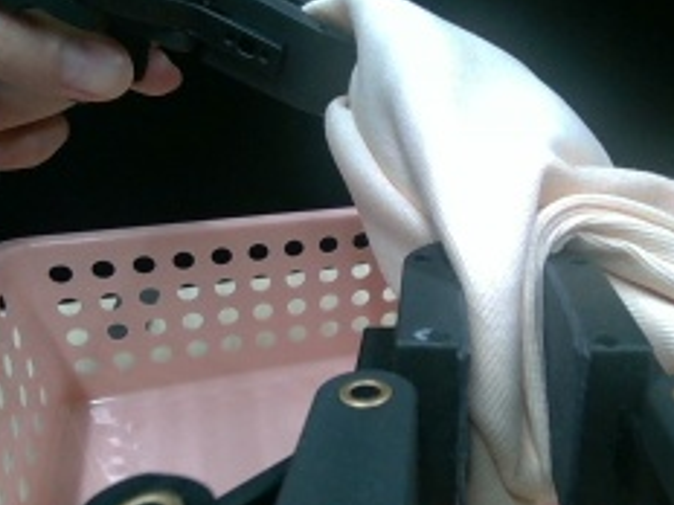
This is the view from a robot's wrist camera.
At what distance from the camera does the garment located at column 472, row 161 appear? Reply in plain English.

Looking through the camera, the garment located at column 472, row 161 is about 116 millimetres away.

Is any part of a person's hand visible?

Yes, some fingers at the upper left.

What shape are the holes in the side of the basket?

The holes are round.

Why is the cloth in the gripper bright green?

The cloth isn't green; it is a white or cream colour.

